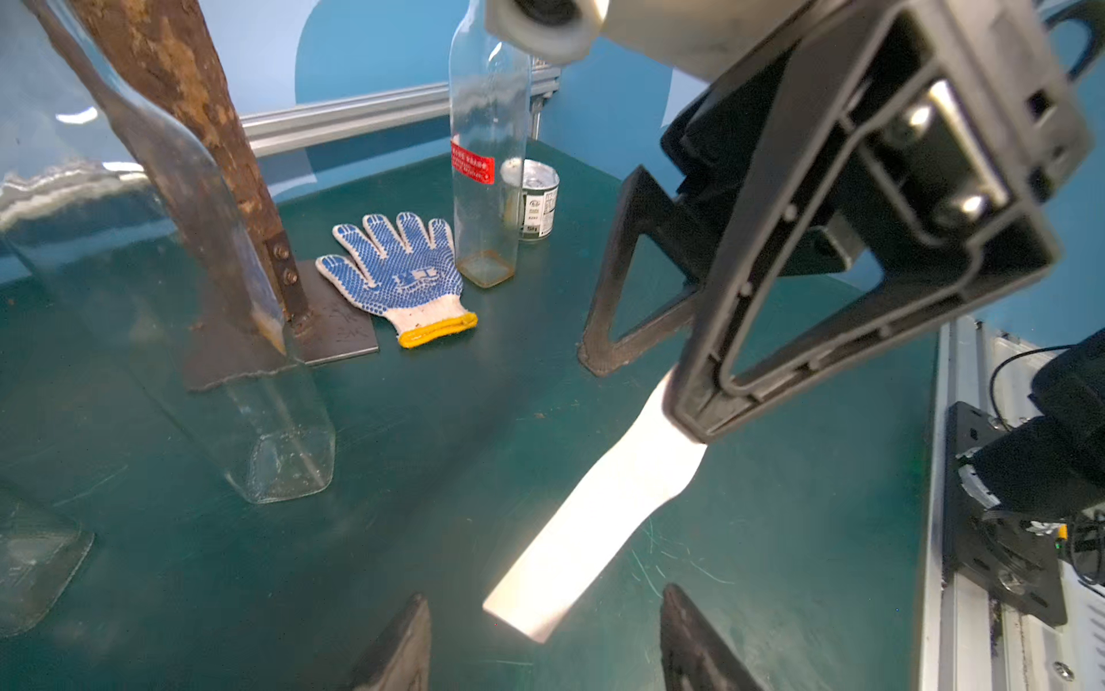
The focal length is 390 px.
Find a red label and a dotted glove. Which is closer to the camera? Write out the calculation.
Red label: at (488, 179), depth ≈ 33.7 cm
Dotted glove: at (400, 274), depth ≈ 38.1 cm
Depths: 33.7 < 38.1
Answer: red label
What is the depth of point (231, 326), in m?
0.164
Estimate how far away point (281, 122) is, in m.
0.408
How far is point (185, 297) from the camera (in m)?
0.147
